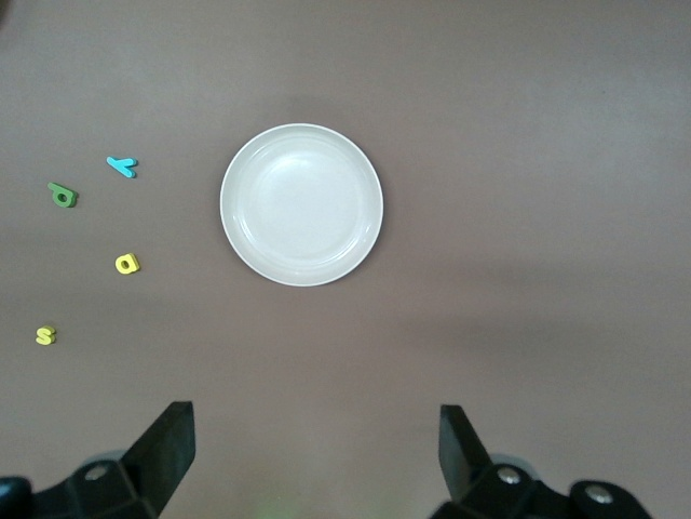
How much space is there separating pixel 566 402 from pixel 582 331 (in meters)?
0.108

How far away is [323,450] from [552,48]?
61.0 cm

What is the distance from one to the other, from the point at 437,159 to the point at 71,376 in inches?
23.16

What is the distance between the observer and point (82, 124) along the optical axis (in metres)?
0.513

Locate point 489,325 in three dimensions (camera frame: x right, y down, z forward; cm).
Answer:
(19.2, 8.8, 56.5)

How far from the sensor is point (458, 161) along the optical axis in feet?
1.708

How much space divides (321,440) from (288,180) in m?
0.374

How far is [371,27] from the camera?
48.7cm

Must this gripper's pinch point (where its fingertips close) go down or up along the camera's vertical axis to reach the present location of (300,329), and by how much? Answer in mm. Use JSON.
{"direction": "down", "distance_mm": 33}

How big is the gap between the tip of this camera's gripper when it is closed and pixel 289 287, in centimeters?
40.0

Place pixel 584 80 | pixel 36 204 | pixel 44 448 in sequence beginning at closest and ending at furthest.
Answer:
1. pixel 584 80
2. pixel 36 204
3. pixel 44 448

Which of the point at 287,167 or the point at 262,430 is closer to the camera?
the point at 287,167

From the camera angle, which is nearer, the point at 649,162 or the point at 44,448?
the point at 649,162

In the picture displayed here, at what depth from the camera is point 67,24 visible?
0.488 metres

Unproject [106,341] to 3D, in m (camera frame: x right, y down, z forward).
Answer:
(-0.337, 0.111, 0.578)

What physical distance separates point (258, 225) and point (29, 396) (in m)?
0.426

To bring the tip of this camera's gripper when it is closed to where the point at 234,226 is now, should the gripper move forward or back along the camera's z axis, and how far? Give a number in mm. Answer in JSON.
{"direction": "forward", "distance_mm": 360}

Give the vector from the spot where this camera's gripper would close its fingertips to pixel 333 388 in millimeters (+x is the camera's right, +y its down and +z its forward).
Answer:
(-10, 120, 424)

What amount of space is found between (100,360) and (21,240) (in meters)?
0.191

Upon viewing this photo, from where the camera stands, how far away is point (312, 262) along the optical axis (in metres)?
0.543

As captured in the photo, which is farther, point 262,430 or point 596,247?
point 262,430

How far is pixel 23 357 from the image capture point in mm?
584

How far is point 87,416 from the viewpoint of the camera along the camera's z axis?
0.604 metres

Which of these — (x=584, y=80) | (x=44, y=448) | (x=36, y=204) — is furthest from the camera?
(x=44, y=448)

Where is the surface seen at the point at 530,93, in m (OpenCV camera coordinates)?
(0.221, -0.203, 0.502)

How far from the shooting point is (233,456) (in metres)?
0.615

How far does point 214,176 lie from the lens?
1.728 ft
